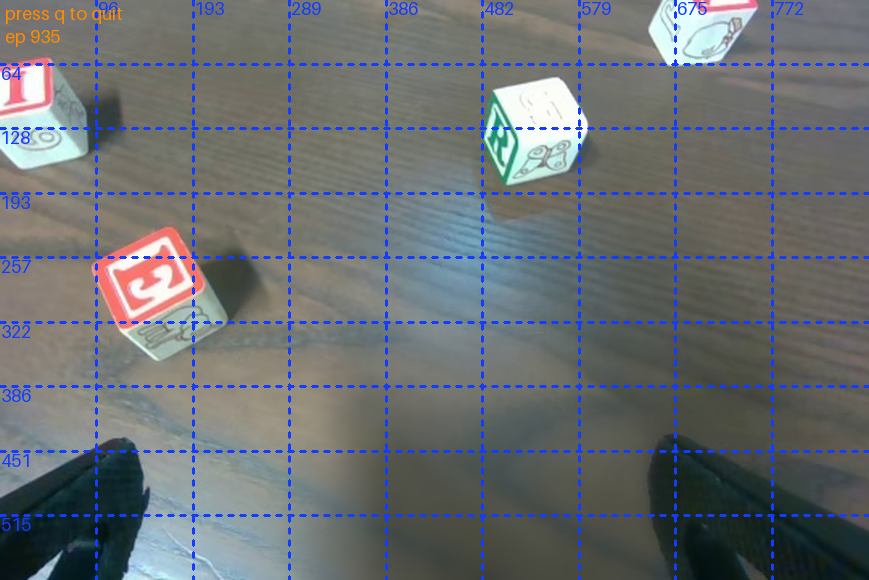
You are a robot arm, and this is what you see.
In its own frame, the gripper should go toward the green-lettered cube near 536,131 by 6 cm right and 4 cm up.
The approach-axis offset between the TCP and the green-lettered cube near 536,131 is 14 cm.
